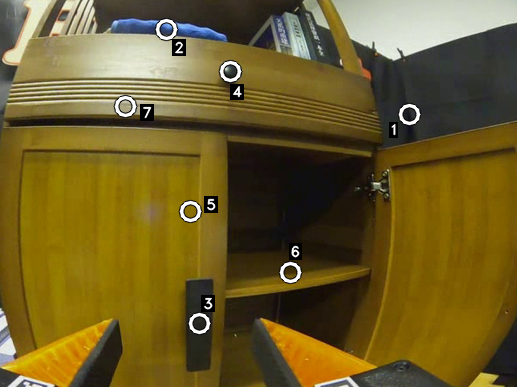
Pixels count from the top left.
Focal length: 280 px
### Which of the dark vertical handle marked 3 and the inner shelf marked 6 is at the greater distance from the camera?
The inner shelf.

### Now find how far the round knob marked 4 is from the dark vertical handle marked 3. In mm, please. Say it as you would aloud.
Three hundred thirty-one millimetres.

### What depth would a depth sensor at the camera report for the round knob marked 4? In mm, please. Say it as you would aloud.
Three hundred six millimetres.

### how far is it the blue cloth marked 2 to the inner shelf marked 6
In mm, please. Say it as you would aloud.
Four hundred fifty-four millimetres.

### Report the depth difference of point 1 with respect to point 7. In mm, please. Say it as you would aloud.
Eight hundred ninety-four millimetres.

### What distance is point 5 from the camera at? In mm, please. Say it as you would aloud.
Two hundred ninety-three millimetres.

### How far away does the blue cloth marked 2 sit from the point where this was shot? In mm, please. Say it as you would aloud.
Three hundred fifteen millimetres.

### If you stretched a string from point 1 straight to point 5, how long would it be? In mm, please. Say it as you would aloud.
One thousand two hundred seventy-nine millimetres.

